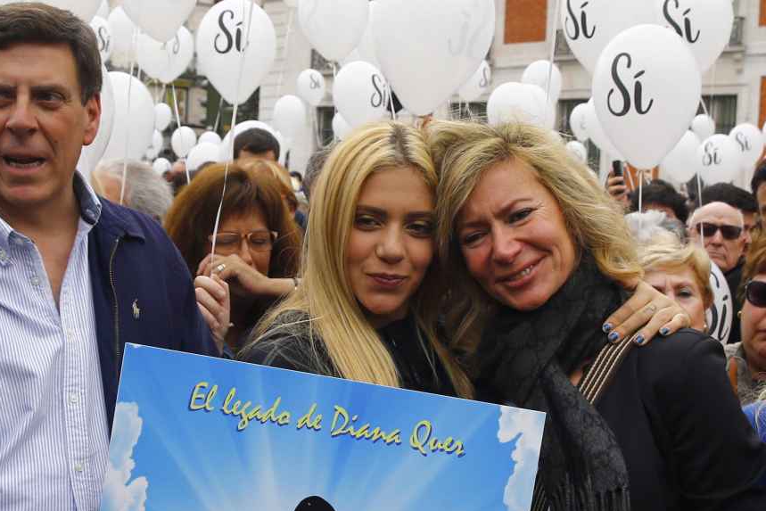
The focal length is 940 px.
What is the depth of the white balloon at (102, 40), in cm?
743.4
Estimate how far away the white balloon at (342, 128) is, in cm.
1118.8
